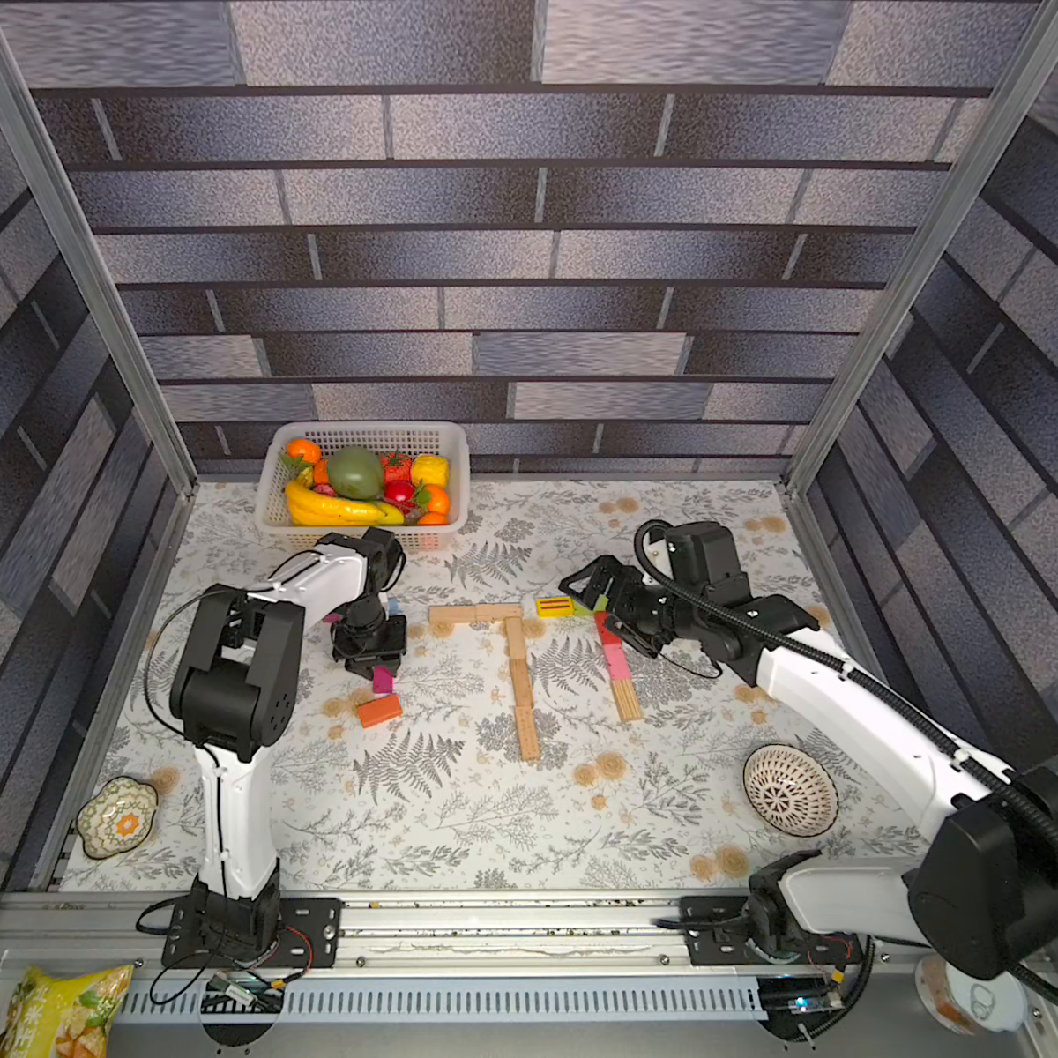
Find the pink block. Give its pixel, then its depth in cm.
(618, 667), 97.4 cm
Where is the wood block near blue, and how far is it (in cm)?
(515, 629), 101.7 cm
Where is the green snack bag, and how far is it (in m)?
(48, 1016), 0.673 m
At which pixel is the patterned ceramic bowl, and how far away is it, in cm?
(122, 814), 83.9 cm
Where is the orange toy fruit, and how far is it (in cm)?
(307, 449), 115.1 cm
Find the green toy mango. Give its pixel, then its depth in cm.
(356, 473), 110.3 cm
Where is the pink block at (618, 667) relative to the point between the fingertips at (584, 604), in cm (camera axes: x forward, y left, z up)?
14.0, -7.9, -11.1
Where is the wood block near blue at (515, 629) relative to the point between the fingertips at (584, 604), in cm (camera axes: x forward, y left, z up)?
18.4, 7.4, -5.9
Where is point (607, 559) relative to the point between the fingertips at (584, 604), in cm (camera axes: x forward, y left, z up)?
-8.8, -1.1, 6.2
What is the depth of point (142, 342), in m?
1.047
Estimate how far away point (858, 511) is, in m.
1.086
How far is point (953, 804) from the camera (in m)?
0.430
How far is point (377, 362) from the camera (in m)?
1.090
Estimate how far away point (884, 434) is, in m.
1.027
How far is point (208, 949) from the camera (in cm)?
74.1
